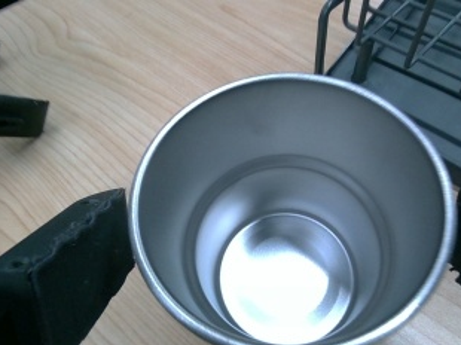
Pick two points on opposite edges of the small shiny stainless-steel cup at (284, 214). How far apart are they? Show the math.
Physical span: about 6.8 cm
Edge pixels: (130, 214), (454, 214)
Apparent span = 454 - 130 = 324 px
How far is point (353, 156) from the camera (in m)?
0.110
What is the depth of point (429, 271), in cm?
6.3
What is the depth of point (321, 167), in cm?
12.2
